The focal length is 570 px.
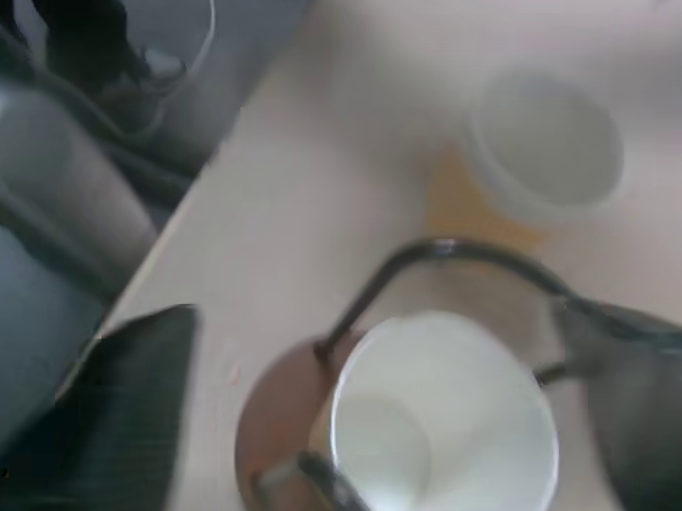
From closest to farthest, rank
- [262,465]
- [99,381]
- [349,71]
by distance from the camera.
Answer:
[99,381]
[262,465]
[349,71]

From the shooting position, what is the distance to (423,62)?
14.65 inches

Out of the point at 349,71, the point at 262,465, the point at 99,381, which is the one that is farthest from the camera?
the point at 349,71

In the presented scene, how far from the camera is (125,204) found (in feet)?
1.42

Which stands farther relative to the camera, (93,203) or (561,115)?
(93,203)

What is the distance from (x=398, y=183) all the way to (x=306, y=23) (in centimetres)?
12.6

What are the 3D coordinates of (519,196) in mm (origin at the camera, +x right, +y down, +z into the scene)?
(75, -25, 241)

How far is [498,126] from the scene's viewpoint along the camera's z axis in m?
0.26

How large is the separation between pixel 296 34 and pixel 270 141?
8.5 cm

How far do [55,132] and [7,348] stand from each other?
0.61m

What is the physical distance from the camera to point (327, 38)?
0.36m

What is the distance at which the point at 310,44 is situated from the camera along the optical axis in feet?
1.17

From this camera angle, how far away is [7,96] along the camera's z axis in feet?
1.14

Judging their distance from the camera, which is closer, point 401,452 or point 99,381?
point 99,381

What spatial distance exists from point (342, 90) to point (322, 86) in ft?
0.04

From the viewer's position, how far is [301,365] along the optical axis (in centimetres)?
26.2

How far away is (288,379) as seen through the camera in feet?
0.85

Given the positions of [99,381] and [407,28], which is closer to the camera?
[99,381]

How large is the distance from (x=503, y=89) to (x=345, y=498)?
0.20 meters

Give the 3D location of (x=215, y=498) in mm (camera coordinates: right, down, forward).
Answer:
(-53, 102, 235)

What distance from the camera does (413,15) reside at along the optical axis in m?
0.39

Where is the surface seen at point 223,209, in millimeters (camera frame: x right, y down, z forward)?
(-61, -24, 295)

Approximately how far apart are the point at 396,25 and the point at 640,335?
345 millimetres
